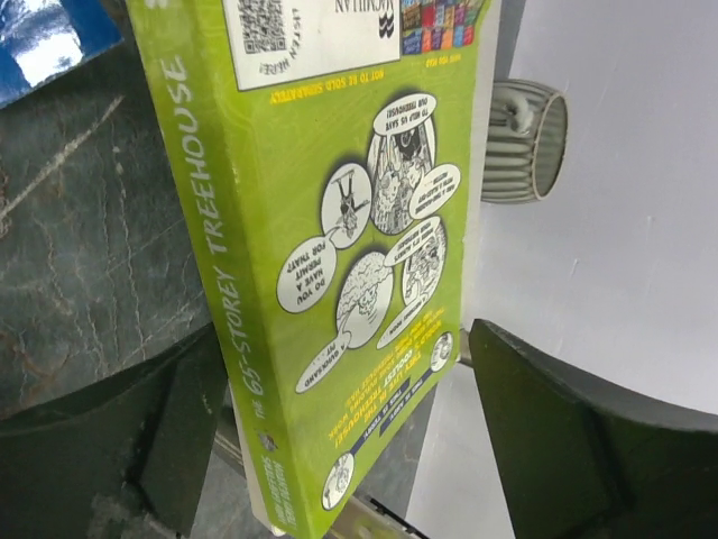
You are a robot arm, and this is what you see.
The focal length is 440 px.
For the log: distance between the point at (348, 490) and the point at (543, 467)?
Options: 26.7 centimeters | 16.3 centimeters | 10.0 centimeters | 43.7 centimeters
10.0 centimeters
What's the distance to the point at (666, 311) from the camera position?
Options: 39.9 centimeters | 82.1 centimeters
39.9 centimeters
Am I right that the point at (558, 244) is closer to the camera than the point at (348, 510), or not?
Options: Yes | No
No
Please report the distance between the lens and the point at (194, 17).
Options: 8.2 centimeters | 3.8 centimeters
8.2 centimeters
What depth does the camera see the point at (562, 82) at?
Options: 151.1 centimeters | 22.7 centimeters | 42.7 centimeters | 80.3 centimeters
42.7 centimeters
Tell me the distance from the viewpoint to the point at (543, 467).
Options: 30.2 centimeters | 16.9 centimeters | 9.4 centimeters | 5.2 centimeters
9.4 centimeters
